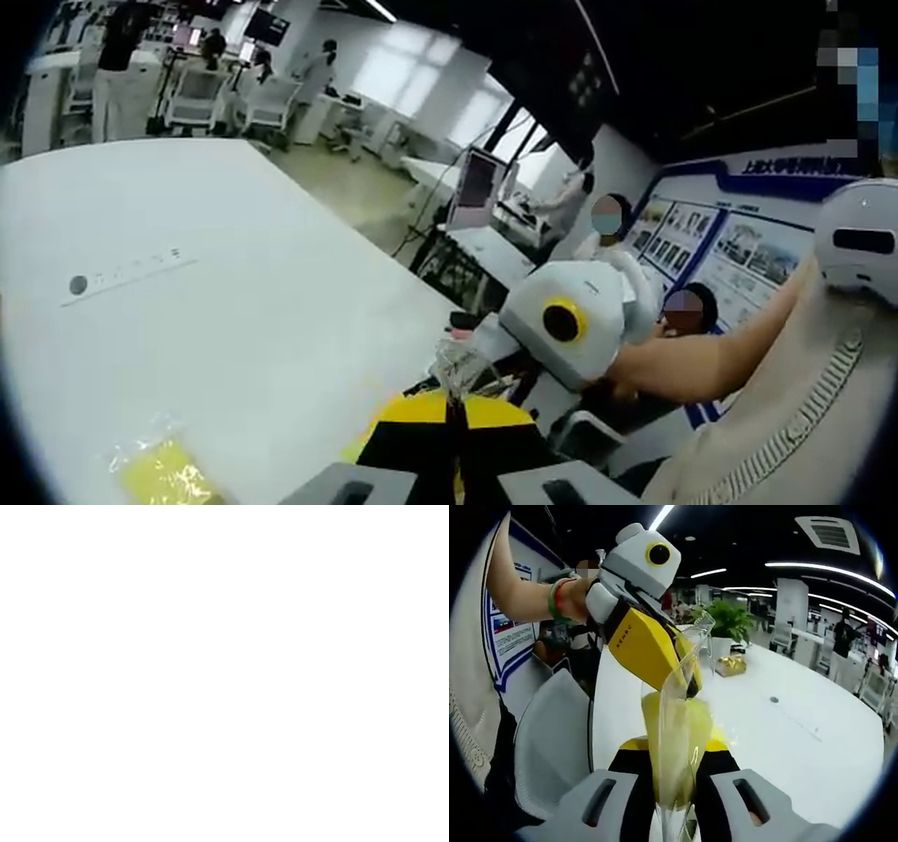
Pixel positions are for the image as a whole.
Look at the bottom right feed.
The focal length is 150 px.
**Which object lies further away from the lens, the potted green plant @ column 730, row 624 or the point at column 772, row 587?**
The point at column 772, row 587 is the more distant one.

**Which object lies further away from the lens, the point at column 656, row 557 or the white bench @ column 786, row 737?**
The white bench @ column 786, row 737 is the more distant one.

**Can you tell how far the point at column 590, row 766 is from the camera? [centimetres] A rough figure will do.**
27 cm or so.

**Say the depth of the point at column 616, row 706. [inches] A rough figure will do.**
Maybe 18 in.

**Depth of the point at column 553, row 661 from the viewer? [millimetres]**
Looks like 1375 mm.

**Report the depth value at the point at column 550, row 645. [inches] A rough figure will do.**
Roughly 54 in.

